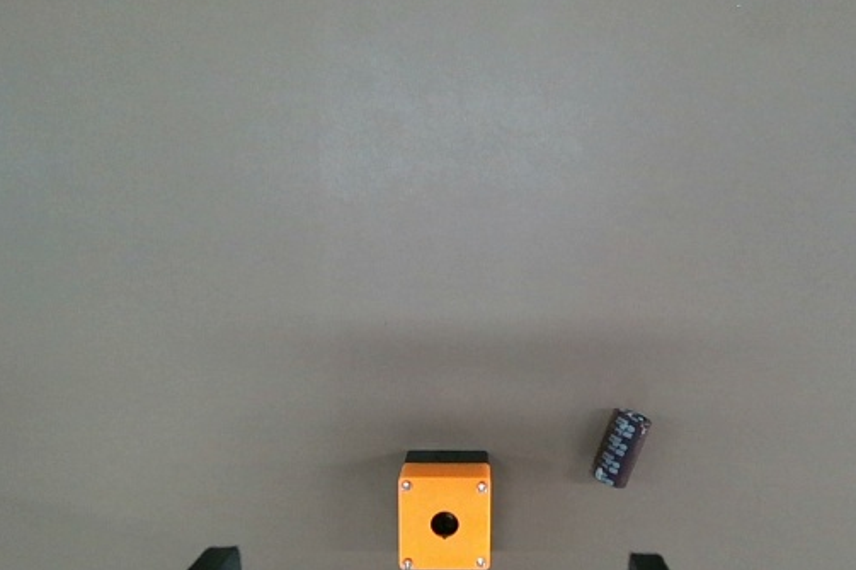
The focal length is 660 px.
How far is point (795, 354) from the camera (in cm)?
56.1
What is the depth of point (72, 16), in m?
0.504
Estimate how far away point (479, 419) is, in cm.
56.6
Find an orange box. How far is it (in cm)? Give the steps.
Location: (443, 487)
Endpoints: (445, 451), (445, 569)
Span in the image = 569 - 451 = 118 px
True span: about 9.4 cm
Distance = focal length * true span / span in the image = 660 * 9.4 / 118 = 52.6 cm
